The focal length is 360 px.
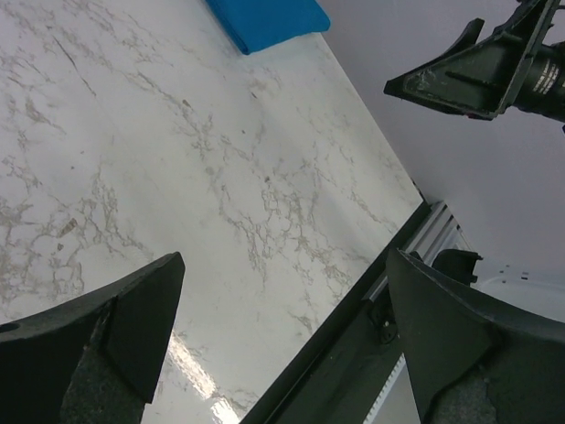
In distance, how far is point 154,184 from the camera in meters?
0.457

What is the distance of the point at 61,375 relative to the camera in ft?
0.231

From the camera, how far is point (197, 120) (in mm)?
525

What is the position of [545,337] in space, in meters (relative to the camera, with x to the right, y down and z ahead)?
(0.050, 0.024, 0.066)

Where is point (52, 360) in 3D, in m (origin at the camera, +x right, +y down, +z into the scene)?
(-0.044, 0.028, 0.068)

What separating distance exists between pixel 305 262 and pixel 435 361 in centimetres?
46.0

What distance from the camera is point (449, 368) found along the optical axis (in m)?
0.092

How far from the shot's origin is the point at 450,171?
32.04 inches

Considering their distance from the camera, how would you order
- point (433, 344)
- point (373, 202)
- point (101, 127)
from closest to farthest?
point (433, 344), point (101, 127), point (373, 202)

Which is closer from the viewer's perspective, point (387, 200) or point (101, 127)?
point (101, 127)

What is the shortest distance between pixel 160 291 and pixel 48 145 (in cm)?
36.9

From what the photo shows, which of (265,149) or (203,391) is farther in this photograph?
(265,149)

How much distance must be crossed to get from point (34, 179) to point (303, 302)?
0.373 meters

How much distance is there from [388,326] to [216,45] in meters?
0.547

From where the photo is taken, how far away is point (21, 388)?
61 mm

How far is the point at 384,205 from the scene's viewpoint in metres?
0.718

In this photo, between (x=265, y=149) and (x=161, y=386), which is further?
(x=265, y=149)

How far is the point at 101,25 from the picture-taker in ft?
1.578

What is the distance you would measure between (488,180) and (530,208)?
101mm

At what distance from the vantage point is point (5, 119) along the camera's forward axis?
1.258 feet

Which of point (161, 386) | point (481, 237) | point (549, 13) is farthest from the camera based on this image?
point (481, 237)

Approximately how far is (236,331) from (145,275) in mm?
372

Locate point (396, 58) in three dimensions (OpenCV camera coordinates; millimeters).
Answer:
(246, -332, 769)
